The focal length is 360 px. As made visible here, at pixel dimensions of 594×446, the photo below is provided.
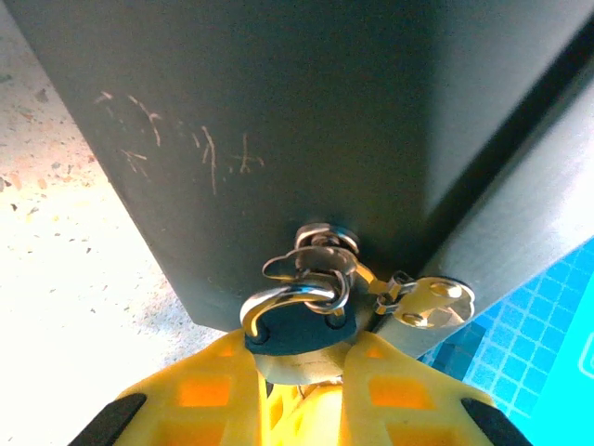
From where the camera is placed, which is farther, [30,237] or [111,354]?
[111,354]

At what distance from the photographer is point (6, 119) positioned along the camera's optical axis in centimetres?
8.0

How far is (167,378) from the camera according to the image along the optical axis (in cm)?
6.8

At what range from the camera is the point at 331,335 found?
0.079m

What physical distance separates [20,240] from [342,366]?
92 mm

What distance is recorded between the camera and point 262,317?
0.272ft

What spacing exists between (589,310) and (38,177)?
2.540 ft

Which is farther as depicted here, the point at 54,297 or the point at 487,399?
the point at 54,297

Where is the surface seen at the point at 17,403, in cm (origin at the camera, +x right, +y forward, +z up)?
(-10.0, 12.8, -6.5)

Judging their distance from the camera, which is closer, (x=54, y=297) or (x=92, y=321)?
(x=54, y=297)

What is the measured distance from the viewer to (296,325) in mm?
81

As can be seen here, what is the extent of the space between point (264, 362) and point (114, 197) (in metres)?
0.080

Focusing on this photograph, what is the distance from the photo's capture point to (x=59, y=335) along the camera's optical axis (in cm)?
13.0

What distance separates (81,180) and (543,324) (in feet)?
2.355

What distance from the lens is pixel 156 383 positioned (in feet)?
0.217

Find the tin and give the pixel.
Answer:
[279, 122]

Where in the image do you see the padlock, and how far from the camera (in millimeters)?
(295, 327), 81 millimeters

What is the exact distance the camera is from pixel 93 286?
0.438 feet

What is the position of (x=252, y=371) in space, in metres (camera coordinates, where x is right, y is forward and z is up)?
(-0.009, 0.071, -0.029)
